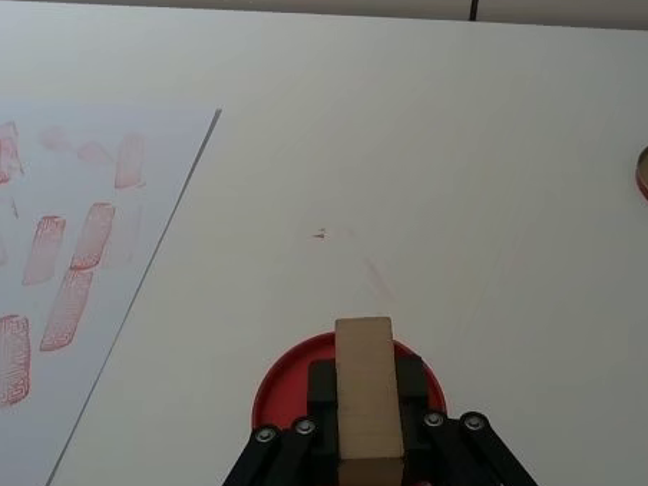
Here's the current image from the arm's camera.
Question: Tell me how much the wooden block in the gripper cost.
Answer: I can't tell the block's price from a photo.

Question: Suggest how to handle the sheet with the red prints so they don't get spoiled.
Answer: Hold it by the edges, avoiding smudges.

Question: What is the direct line distance between the stamp @ <364, 373> and the spot at <234, 389>? Answer in metres.
Answer: 0.071 m

Question: Can you tell me whether the spot at <317, 339> or the spot at <284, 202> is closer to the camera?
Answer: the spot at <317, 339>

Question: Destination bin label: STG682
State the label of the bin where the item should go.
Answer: The destination bin is labelled STG682.

Question: Camera distance of the spot at <234, 389>? Answer in metres.
Answer: 0.213 m

Question: If I'm looking through this camera, how far away is the stamp @ <364, 373>? Answer in metres.
Answer: 0.161 m

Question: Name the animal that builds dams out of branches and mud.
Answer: The beaver.

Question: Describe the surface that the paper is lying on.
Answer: A plain white tabletop.

